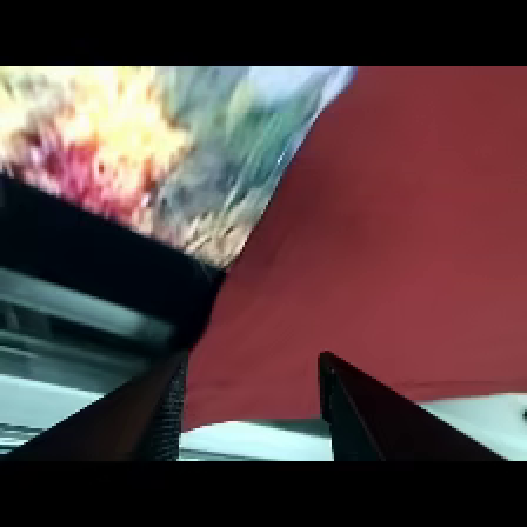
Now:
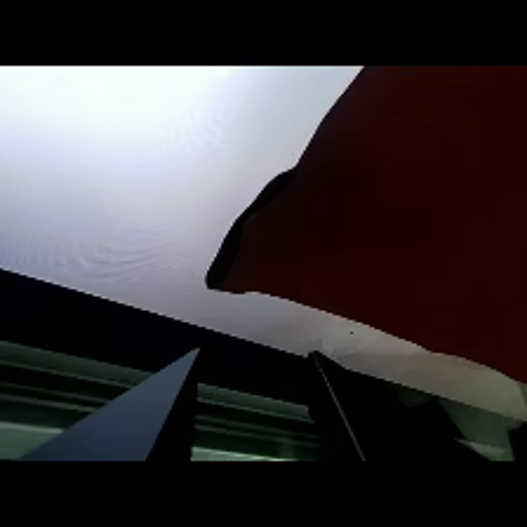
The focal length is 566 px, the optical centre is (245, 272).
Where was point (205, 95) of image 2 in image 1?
out of view
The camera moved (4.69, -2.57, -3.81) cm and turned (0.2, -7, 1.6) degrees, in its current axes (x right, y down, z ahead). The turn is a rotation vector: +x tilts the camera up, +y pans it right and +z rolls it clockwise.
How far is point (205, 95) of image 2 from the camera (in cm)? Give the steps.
Same point in image 1: out of view, so can't triangulate
Depth by eye ≈ 21.2 cm
